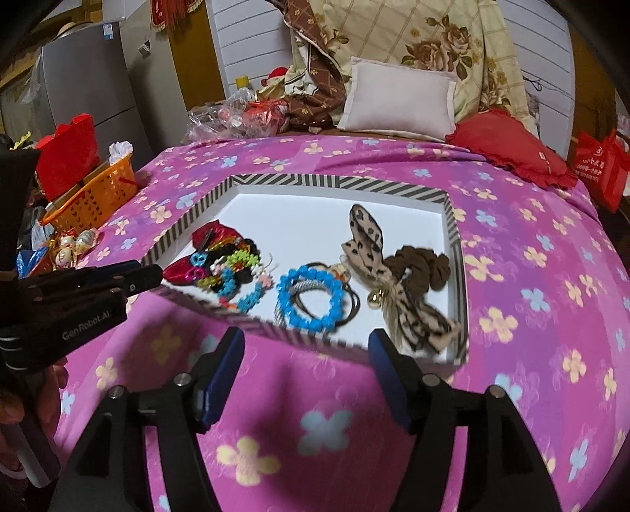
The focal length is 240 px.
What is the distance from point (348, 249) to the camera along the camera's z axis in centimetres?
21.9

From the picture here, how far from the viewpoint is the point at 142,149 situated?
108.9 centimetres

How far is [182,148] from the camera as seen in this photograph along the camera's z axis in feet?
2.440

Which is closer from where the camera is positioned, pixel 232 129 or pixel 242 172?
pixel 242 172

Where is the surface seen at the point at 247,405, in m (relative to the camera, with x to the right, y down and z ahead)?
(-0.042, 0.100, 0.154)

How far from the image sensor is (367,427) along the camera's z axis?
13.3 centimetres

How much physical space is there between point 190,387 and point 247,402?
10.2 centimetres

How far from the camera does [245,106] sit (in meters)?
0.812

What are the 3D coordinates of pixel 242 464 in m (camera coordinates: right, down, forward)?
(-0.042, 0.134, 0.122)

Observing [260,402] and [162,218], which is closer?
[260,402]

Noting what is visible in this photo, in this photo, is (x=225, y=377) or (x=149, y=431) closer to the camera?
(x=225, y=377)

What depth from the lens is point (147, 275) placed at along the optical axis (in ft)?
0.501

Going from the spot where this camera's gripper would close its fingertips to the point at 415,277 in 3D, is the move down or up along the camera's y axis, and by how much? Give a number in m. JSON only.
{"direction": "up", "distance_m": 0.030}

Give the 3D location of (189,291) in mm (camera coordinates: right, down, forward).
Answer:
(-124, 24, 242)

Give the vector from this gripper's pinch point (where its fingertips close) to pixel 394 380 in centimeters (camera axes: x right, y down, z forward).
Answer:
(3.4, 0.6, -4.8)

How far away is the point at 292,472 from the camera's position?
4.58 inches

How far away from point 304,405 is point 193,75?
1572mm

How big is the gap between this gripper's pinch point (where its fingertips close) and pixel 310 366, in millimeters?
57

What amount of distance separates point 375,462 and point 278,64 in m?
1.294

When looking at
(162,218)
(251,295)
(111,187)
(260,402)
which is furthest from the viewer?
(111,187)

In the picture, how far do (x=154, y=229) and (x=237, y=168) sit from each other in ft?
0.755

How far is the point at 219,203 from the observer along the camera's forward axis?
348mm

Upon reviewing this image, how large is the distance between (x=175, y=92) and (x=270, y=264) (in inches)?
62.32

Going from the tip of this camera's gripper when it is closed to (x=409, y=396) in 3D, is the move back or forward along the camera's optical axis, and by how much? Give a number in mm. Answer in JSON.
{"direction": "back", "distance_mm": 60}

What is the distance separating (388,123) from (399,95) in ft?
0.428

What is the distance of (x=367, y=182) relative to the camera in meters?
0.292

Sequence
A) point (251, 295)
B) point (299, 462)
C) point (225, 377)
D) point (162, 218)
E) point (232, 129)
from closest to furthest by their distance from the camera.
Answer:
point (225, 377) < point (299, 462) < point (251, 295) < point (162, 218) < point (232, 129)
